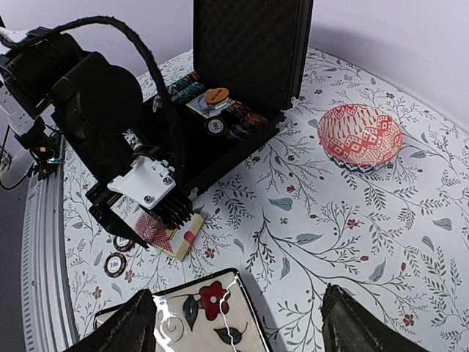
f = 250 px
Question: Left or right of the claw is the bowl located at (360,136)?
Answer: That's right.

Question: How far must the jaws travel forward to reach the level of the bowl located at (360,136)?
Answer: 27.2 cm ahead.

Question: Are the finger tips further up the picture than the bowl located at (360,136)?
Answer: No.

